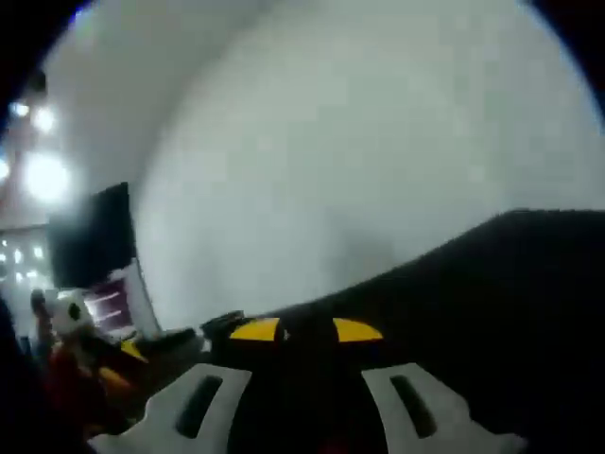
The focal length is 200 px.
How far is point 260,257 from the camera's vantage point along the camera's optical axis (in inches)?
30.82

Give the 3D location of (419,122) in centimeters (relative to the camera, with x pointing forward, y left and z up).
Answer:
(43.6, -32.1, 30.2)

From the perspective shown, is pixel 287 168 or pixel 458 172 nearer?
pixel 458 172

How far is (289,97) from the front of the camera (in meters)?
0.62

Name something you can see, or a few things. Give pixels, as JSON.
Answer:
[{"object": "black tabletop", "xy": [509, 303]}, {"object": "dark screen", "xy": [89, 236]}]

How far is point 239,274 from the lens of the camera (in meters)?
0.86

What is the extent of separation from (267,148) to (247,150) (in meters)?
0.11

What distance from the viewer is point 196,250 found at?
3.380 feet

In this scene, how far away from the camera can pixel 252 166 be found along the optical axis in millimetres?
744

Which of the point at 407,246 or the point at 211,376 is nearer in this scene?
the point at 211,376

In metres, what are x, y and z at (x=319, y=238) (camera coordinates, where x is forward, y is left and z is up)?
(0.643, -0.045, -0.029)

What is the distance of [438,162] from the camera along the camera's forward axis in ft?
1.42

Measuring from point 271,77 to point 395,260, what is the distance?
2.732ft

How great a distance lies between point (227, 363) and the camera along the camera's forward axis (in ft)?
0.21

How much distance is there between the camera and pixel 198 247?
3.333 feet

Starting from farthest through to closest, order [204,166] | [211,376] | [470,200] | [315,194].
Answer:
[204,166]
[315,194]
[470,200]
[211,376]

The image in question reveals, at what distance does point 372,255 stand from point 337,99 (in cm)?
50.6

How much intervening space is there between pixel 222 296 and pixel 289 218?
61.6 centimetres
